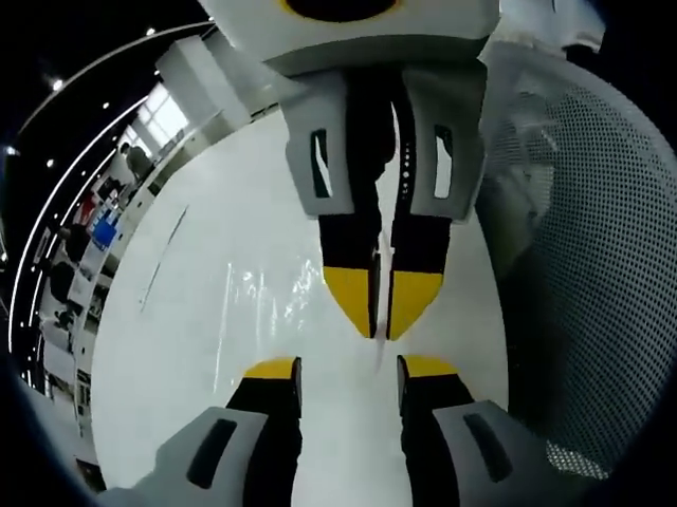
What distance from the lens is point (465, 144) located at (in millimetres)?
66

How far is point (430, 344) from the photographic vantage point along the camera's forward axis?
145 millimetres

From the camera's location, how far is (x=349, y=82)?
2.64 inches

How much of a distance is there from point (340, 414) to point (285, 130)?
0.566 metres

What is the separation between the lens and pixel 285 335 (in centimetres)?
18.9

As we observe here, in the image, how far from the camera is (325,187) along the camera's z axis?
3.65 inches

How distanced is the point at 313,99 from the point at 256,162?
0.419 m

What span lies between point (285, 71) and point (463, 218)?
0.089 meters

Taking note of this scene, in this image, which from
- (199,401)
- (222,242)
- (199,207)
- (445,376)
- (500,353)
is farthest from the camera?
(199,207)

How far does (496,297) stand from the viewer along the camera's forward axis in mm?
143

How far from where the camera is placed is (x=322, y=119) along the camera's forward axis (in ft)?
0.248

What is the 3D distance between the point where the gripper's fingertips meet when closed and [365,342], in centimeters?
4.7

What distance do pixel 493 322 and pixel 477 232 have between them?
0.271 ft

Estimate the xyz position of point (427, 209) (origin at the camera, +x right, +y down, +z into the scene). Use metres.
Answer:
(0.031, -0.016, 0.079)

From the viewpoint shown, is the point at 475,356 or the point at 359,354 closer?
the point at 475,356

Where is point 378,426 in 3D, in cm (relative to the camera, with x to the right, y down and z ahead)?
(2.4, 12.3, 12.4)

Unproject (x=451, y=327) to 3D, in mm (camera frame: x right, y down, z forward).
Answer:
(79, 55, 146)

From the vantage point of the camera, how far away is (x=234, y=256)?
0.276 m

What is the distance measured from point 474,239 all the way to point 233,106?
4.963 m

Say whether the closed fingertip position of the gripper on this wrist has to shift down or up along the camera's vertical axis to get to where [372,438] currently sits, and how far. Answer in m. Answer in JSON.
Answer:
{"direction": "down", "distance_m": 0.082}

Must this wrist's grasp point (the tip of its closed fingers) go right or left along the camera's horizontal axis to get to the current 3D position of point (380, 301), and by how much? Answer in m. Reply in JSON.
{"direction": "right", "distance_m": 0.031}

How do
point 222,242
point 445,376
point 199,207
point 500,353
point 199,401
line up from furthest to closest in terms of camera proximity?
point 199,207, point 222,242, point 199,401, point 500,353, point 445,376

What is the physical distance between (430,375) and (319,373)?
0.107 metres

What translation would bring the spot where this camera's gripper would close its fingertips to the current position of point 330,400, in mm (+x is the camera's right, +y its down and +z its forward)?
(-8, 63, 21)

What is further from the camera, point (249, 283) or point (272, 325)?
point (249, 283)

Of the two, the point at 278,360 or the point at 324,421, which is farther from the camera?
the point at 324,421

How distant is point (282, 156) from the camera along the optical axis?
0.388 metres
